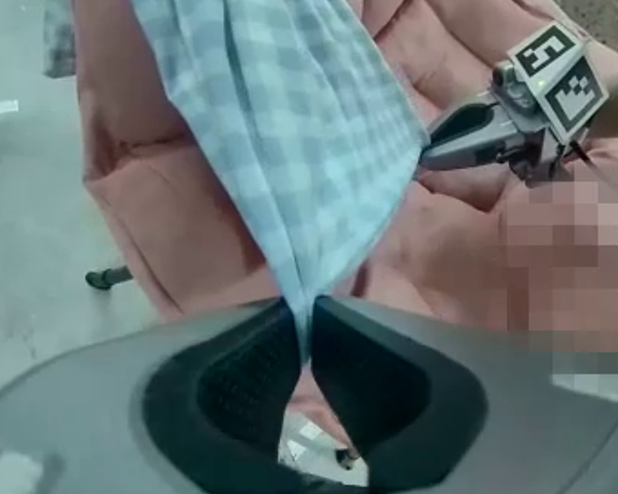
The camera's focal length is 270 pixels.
Prompt: I want to know how far the point at (84, 9) is from the camera.
Options: 1.7 inches | 3.1 inches
Response: 3.1 inches

Prompt: Please tell me the depth of the point at (88, 186) as seen from the camera.
Options: 5.8 inches | 11.2 inches
Response: 5.8 inches

Prompt: Depth comparison between the point at (79, 289) and the point at (129, 184): which is farther?
Options: the point at (79, 289) | the point at (129, 184)
Response: the point at (79, 289)

Prompt: Tell which is farther away: the point at (100, 171) or the point at (431, 182).
Options: the point at (100, 171) | the point at (431, 182)
Response: the point at (431, 182)

Prompt: Judging from the image, how far is the point at (104, 316) from the point at (84, 9)?
Options: 21.3 inches | 11.7 inches | 38.7 inches
Response: 21.3 inches

